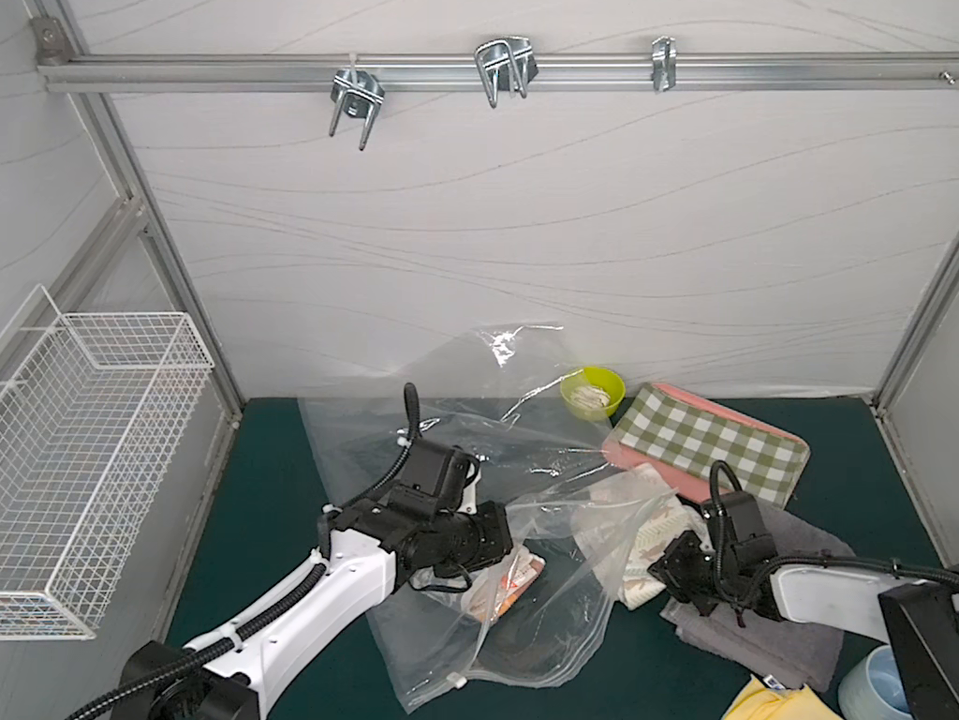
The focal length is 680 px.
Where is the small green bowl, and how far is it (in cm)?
(592, 392), 121.2 cm
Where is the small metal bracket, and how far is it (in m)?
(663, 64), 0.801 m
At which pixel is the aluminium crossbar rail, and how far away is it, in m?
(60, 72), 0.784 m
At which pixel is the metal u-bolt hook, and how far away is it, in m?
(503, 65), 0.787 m
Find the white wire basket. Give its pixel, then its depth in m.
(22, 513), 0.697 m
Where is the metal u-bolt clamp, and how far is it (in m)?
(355, 91), 0.802 m
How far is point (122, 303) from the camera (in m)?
0.961
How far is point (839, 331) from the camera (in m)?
1.170
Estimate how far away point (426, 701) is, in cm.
75.8
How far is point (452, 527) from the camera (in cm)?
72.7
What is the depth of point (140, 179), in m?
0.930
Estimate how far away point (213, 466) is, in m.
1.203
